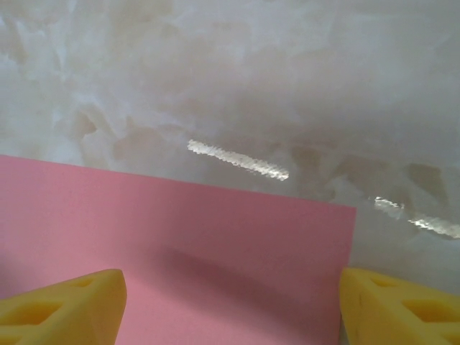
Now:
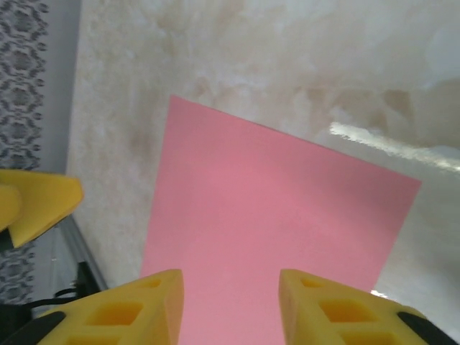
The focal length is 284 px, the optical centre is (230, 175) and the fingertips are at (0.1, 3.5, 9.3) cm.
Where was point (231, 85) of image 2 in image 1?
[149, 124]
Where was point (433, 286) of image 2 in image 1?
out of view
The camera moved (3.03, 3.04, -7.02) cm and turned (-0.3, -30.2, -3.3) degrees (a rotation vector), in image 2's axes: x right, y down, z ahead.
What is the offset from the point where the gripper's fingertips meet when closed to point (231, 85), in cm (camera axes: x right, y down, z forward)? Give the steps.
In image 1: (149, 124)
Lens distortion: small
Corrected for the turn = (149, 124) rotated by (0.3, 30.2, 3.3) degrees = (305, 123)
Disparity in x = 305 - 231 = 74 px
Pixels from centre = 305 - 230 = 75 px
Depth = (focal length × move right - pixels from centre × move ahead) / disparity = (284 × 3.03 - 75 × (-7.02)) / 74 = (860.52 - (-526.5)) / 74 = 1387.02 / 74 = 18.7 cm
Right of the camera = (x - centre x) × depth / focal length = (231 - 230) × 18.7 / 284 = 0.1 cm
Down from the camera = (y - centre y) × depth / focal length = (85 - 175) × 18.7 / 284 = -5.9 cm
Offset = (right, down, depth) - fingertips = (0.1, -5.9, 18.7) - (0.1, 3.5, 9.3) = (0.0, -9.4, 9.4) cm
Is that point where the fingertips would close? no
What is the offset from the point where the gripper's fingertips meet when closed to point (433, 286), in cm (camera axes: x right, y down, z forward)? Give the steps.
In image 1: out of view, so can't triangulate
Depth by eye ≈ 10.0 cm
Right of the camera ≈ 7.3 cm
Down from the camera ≈ 4.0 cm
Offset = (right, down, depth) - fingertips = (7.3, 4.0, 10.0) - (0.1, 3.5, 9.3) = (7.2, 0.5, 0.7) cm
Is that point where the fingertips would close? no
